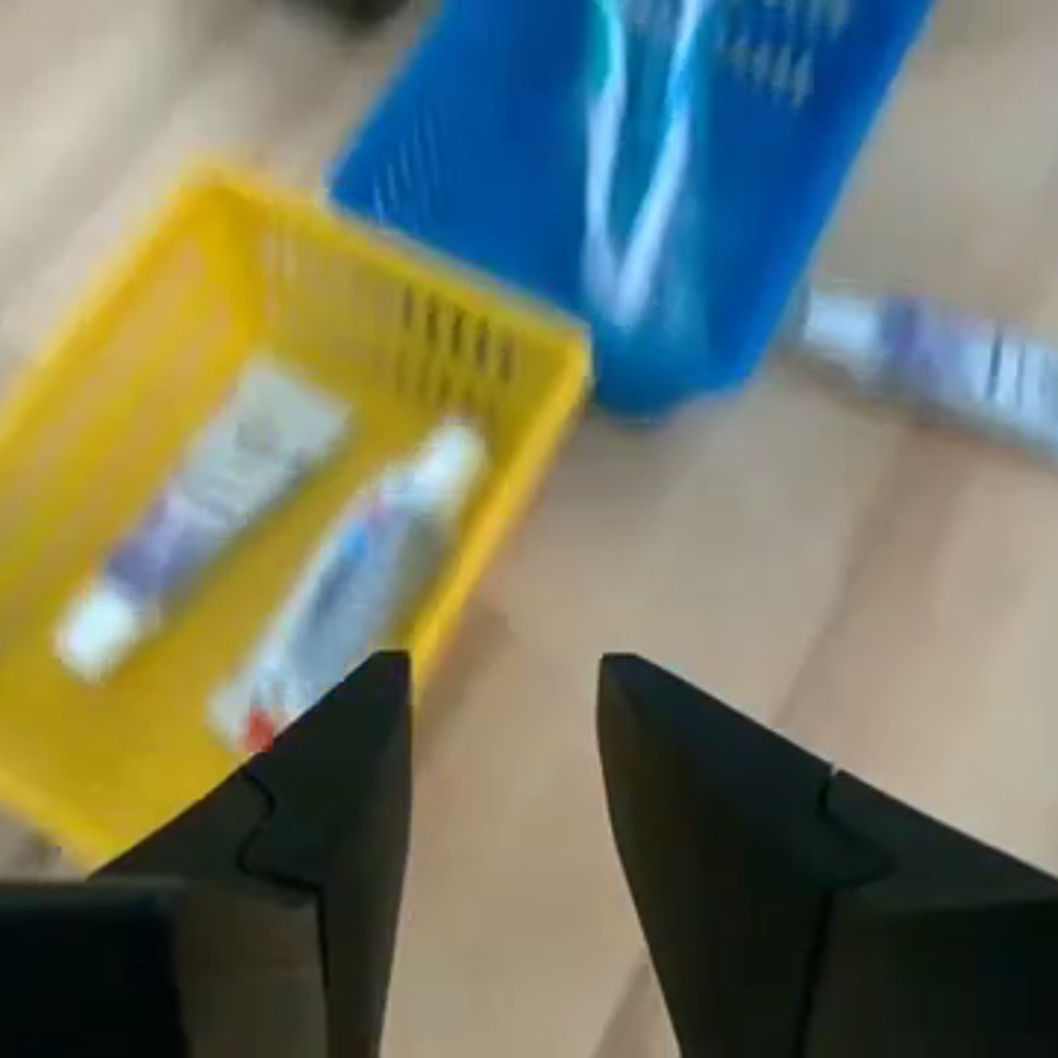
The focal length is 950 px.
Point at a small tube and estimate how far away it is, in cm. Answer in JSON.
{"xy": [268, 442], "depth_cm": 26.4}
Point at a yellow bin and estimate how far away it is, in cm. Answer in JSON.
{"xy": [254, 277], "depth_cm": 25.3}
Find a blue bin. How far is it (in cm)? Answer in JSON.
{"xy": [462, 166], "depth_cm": 29.3}
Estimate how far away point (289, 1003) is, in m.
0.054
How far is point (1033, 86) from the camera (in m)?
0.319
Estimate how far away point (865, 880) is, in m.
0.058
